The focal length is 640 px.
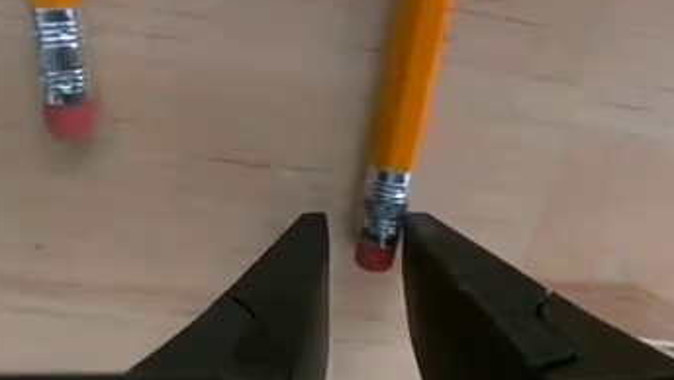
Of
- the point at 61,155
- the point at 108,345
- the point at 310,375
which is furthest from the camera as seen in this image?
the point at 108,345

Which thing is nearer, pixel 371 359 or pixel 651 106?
pixel 651 106

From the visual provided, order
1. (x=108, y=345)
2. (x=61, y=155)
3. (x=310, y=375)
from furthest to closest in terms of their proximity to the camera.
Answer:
(x=108, y=345), (x=61, y=155), (x=310, y=375)

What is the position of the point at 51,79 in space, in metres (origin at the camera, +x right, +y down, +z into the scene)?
(-0.040, -0.016, 0.087)

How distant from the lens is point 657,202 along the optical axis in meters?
0.116

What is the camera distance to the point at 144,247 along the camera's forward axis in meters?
0.107

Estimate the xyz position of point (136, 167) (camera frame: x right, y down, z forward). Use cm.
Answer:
(-3.2, -0.4, 9.9)

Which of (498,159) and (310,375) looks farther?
(498,159)

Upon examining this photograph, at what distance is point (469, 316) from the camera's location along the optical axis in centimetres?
7.6

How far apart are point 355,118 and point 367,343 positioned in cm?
4.7

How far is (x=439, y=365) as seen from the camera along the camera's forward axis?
0.289 ft

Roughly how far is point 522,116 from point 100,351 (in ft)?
0.279

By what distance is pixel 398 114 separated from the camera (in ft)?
0.316

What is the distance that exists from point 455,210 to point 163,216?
49 mm

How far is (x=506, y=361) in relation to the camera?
66mm

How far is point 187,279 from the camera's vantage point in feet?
0.365

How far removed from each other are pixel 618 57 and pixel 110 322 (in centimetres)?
9.6

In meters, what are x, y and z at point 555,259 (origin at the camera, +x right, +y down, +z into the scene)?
(0.040, 0.013, 0.120)

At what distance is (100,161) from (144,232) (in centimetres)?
1.4

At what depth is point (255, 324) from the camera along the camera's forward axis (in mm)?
68

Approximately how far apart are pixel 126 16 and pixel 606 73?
2.93 inches

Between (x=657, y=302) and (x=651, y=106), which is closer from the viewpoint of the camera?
(x=651, y=106)

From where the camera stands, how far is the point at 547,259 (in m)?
0.119
